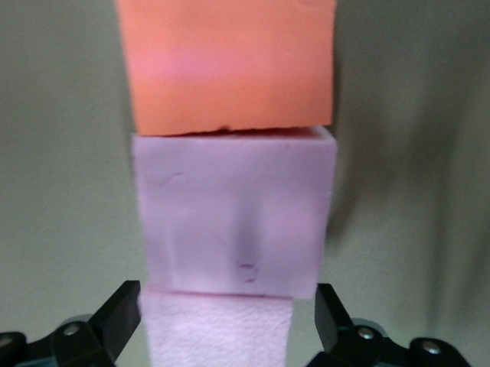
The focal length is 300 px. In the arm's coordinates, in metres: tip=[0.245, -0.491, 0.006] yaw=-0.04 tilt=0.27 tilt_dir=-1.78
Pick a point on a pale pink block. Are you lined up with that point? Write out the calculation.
Pale pink block: pixel (218, 336)
Where the gripper would land: (231, 277)
Gap right in the picture ≈ 0.000 m
Gap up in the picture ≈ 0.018 m (measured in the arm's xy plane; from this camera angle, the point appears below the landing spot)
Picture right, in the arm's axes = (cos(yaw), sin(yaw)) = (cos(-0.04), sin(-0.04)) = (0.999, -0.040)
Picture up, in the arm's axes = (-sin(yaw), cos(yaw)) = (0.040, 0.999)
Move = gap right × picture right + gap up × picture up = 0.000 × (0.999, -0.040) + 0.018 × (0.040, 0.999) = (0.001, 0.018) m
New position = tip + move = (0.245, -0.491) + (0.001, 0.018) = (0.246, -0.473) m
Distance to move = √(0.001² + 0.018²) = 0.018 m
Lined up (within 0.02 m)? 0.018 < 0.02, so yes
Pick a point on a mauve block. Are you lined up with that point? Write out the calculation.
Mauve block: pixel (233, 215)
Where the gripper would land: (231, 277)
Gap right in the picture ≈ 0.008 m
Gap up in the picture ≈ 0.071 m
Picture right, in the arm's axes = (cos(yaw), sin(yaw)) = (cos(-0.04), sin(-0.04)) = (0.999, -0.040)
Picture up, in the arm's axes = (-sin(yaw), cos(yaw)) = (0.040, 0.999)
Move = gap right × picture right + gap up × picture up = 0.008 × (0.999, -0.040) + 0.071 × (0.040, 0.999) = (0.011, 0.071) m
New position = tip + move = (0.245, -0.491) + (0.011, 0.071) = (0.256, -0.420) m
Distance to move = √(0.011² + 0.071²) = 0.072 m
Lined up (within 0.02 m)? 0.072 ≥ 0.02, so no
